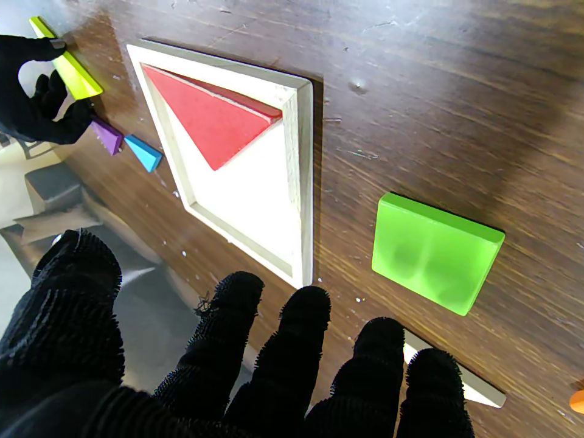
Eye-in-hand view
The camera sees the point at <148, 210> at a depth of 20.2 inches.
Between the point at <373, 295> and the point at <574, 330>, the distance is 3.8 inches.
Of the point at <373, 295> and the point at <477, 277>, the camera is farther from the point at <373, 295>.
